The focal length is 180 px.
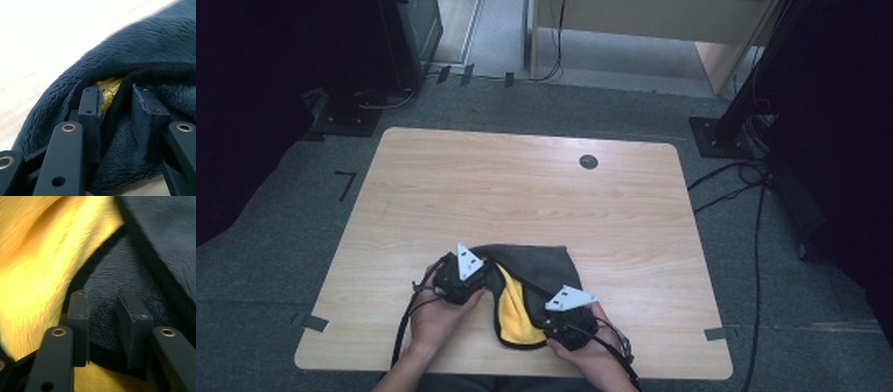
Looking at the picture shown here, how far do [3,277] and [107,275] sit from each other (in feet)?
0.226

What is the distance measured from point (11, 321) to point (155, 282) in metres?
0.090

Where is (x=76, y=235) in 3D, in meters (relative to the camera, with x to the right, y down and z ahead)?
(-0.016, -0.043, 0.131)

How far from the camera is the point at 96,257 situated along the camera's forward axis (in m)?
0.130

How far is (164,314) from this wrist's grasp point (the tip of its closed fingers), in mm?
37

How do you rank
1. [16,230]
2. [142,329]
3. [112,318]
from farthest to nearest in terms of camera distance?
[16,230] → [112,318] → [142,329]

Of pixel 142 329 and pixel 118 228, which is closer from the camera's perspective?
pixel 142 329

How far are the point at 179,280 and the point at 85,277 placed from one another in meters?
0.057

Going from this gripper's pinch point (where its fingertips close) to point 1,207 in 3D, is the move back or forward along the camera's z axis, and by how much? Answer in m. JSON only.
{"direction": "forward", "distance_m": 0.021}

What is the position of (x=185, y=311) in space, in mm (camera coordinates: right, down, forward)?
(49, 10, 102)

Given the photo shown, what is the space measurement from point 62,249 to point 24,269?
30 mm

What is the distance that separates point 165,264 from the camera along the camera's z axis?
11.5 cm

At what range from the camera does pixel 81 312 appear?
3.04 inches

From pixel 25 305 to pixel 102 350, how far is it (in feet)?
0.162

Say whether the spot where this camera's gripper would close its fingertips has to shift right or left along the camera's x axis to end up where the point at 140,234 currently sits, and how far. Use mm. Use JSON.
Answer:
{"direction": "right", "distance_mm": 30}

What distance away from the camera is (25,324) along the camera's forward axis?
0.309ft

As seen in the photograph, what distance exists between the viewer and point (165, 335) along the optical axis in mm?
69

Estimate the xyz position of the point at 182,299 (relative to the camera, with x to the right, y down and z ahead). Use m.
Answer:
(0.048, 0.003, 0.103)

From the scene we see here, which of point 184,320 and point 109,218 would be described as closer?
point 184,320

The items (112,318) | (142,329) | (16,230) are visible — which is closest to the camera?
(142,329)

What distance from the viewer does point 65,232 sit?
0.131 metres

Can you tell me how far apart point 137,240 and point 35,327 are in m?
0.095

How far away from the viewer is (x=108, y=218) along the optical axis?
0.147m

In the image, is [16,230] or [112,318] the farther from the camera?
[16,230]

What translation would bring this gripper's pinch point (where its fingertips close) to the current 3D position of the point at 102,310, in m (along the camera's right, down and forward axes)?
(0.000, 0.001, -0.010)

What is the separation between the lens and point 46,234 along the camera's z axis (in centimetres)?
13.2

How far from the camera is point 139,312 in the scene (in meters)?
0.079
